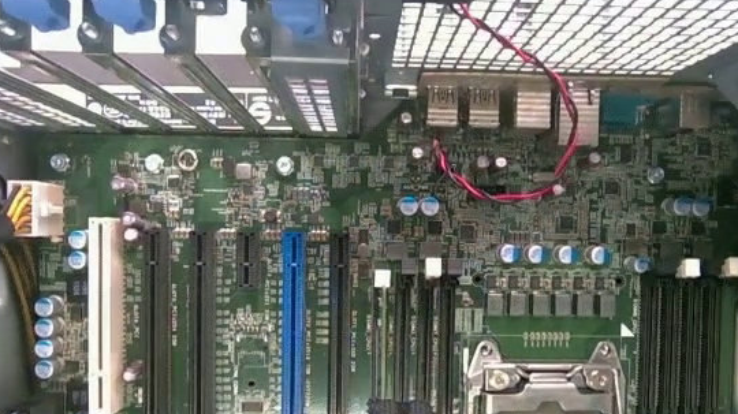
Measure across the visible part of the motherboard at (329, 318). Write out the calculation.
True span ≈ 31.0 cm
Opposite edges: (51, 334), (727, 296)
Span in pixels = sqrt((727 - 51)^2 + (334 - 296)^2) = 677 px
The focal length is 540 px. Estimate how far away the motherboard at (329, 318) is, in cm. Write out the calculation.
Depth = focal length * true span / span in pixels = 540 * 31.0 / 677 = 24.7 cm
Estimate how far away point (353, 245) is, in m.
0.245
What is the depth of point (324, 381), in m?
0.246
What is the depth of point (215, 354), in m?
0.243
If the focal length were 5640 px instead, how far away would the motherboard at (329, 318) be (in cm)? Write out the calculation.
Depth = focal length * true span / span in pixels = 5640 * 31.0 / 677 = 258.3 cm
